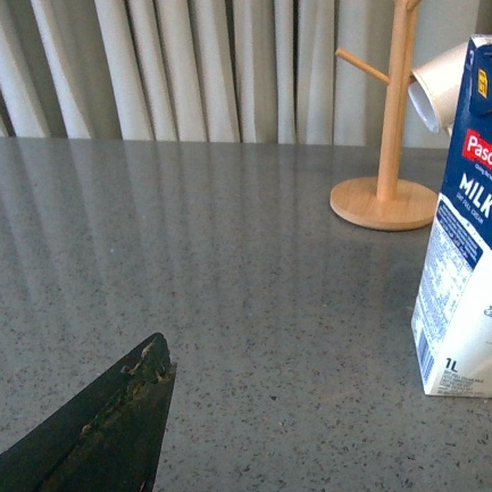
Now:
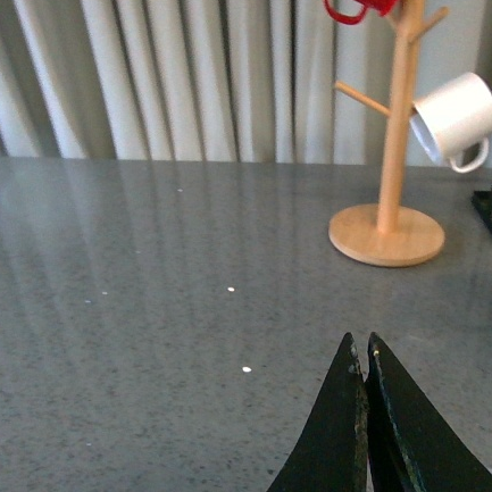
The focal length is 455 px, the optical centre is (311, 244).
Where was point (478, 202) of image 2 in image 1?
hidden
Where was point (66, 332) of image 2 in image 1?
[75, 282]
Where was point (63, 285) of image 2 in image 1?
[71, 244]
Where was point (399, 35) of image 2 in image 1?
[397, 4]
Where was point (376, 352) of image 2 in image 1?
on the gripper
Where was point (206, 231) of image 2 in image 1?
[210, 200]
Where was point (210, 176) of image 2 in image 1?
[214, 154]
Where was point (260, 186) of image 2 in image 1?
[263, 164]
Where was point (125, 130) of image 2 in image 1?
[131, 110]
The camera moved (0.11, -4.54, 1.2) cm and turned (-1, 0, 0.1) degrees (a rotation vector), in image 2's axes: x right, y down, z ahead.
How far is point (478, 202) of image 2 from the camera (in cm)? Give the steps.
In image 1: hidden, so can't triangulate
Depth ≈ 57.4 cm
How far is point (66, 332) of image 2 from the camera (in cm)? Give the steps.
In image 1: (75, 282)
Lens distortion: small
Without the rotation = (75, 282) rotated by (1, 0, -0.1) degrees = (75, 274)
Parallax in y = 274 − 332 = -58 px
Pixels from centre = 274 − 244 = 30 px
Depth = (focal length × move down − pixels from centre × move ahead) / parallax = (455 × (-4.54) − 30 × 1.2) / (-58) = (-2065.7 − 36) / (-58) = -2101.7 / (-58) = 36.2 cm
